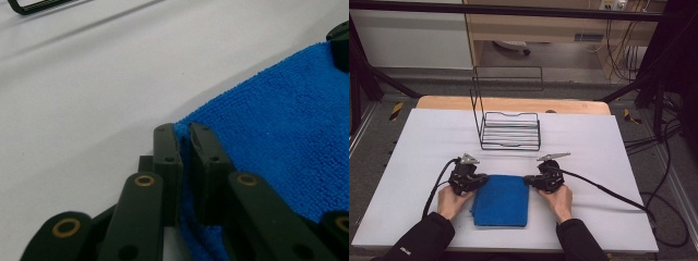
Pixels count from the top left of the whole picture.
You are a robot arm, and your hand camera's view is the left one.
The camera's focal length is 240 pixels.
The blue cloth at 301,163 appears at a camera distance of 10cm.
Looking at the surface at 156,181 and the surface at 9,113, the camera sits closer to the surface at 156,181.
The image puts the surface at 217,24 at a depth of 16cm.
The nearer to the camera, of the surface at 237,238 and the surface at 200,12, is the surface at 237,238.
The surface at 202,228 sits 8cm from the camera.
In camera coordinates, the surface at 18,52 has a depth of 12cm.
